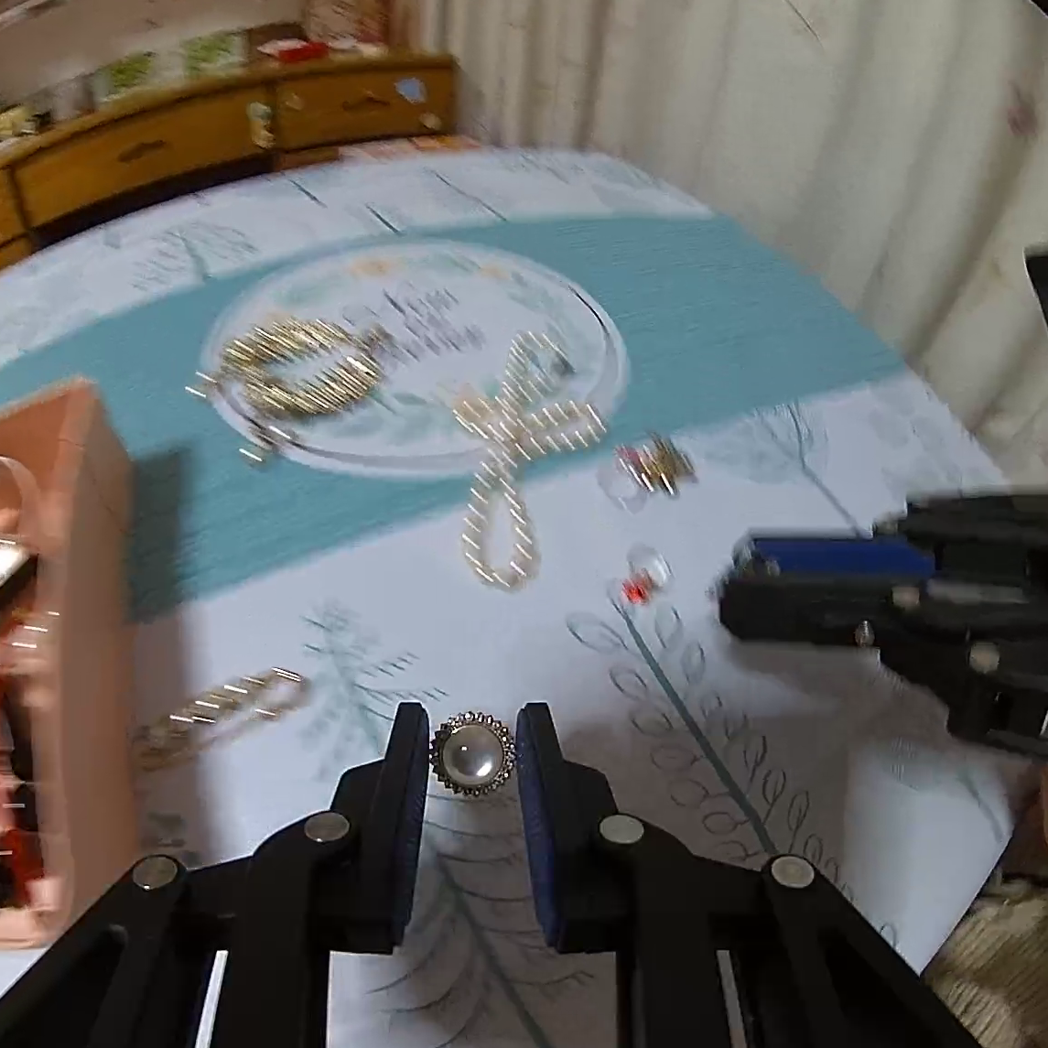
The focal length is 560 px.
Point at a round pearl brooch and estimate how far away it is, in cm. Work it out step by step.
Pixel: (471, 759)
Edge pixels: (472, 711), (472, 797)
Size in the image = 797 − 711 = 86 px
True size ≈ 2.0 cm
Depth = focal length × true size / size in the image = 560 × 2.0 / 86 = 13.0 cm
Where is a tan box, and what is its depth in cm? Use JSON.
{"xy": [78, 546], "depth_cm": 13.7}
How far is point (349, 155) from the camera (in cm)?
72.3
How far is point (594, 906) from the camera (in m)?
0.07
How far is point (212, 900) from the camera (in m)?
0.07
